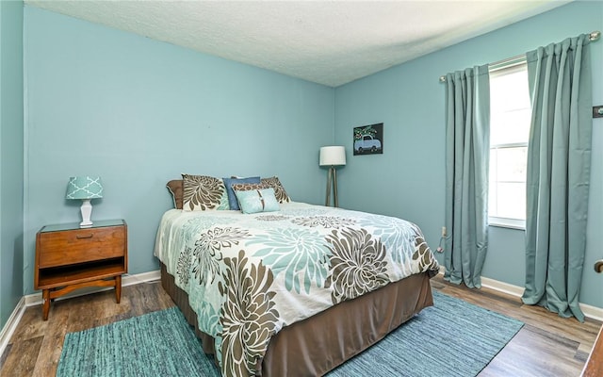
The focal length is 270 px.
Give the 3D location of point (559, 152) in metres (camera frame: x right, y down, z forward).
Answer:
(2.06, -0.29, 2.16)

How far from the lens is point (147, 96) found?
9.11ft

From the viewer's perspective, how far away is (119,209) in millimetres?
2650

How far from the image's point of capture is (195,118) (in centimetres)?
307

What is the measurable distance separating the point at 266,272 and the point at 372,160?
2868 millimetres

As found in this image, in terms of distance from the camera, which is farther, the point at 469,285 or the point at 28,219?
the point at 469,285

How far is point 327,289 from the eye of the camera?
148 cm

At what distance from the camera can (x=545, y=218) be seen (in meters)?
2.23

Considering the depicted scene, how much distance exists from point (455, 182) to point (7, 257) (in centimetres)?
380

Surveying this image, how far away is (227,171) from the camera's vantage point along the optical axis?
3326 mm

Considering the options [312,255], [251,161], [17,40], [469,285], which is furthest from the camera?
[251,161]

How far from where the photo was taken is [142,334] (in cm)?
185

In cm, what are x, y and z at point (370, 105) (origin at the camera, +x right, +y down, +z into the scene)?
(97, -116, 378)

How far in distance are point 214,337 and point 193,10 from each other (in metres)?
2.48

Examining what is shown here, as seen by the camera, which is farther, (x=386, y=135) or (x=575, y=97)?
(x=386, y=135)

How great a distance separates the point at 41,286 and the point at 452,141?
3784 mm

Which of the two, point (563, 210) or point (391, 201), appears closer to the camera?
point (563, 210)

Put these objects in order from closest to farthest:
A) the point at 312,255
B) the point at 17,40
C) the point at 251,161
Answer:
the point at 312,255
the point at 17,40
the point at 251,161

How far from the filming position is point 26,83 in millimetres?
2242

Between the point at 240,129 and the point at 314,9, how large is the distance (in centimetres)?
163

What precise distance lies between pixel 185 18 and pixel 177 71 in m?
0.67

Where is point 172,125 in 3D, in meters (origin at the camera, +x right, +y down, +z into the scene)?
(-1.39, -0.68, 2.93)

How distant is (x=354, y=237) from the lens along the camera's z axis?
1.71 meters
